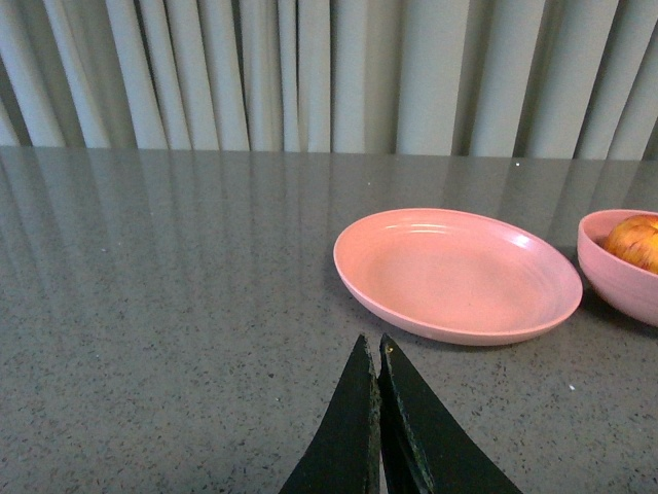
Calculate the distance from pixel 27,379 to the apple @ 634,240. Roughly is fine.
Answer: Somewhere around 43 cm.
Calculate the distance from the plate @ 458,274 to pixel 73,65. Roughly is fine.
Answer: Somewhere around 67 cm.
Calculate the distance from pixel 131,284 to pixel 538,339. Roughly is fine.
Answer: Somewhere around 32 cm.
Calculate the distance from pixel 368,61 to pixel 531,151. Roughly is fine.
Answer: Somewhere around 33 cm.
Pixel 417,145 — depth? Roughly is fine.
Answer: Its depth is about 71 cm.
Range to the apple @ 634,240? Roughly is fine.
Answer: 31 cm.
